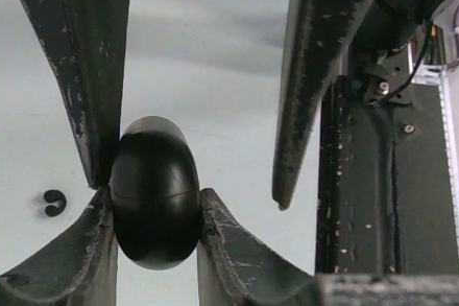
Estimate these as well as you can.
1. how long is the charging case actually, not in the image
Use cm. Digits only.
4.4
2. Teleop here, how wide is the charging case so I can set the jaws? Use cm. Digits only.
2.3
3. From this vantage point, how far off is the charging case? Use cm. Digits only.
11.5
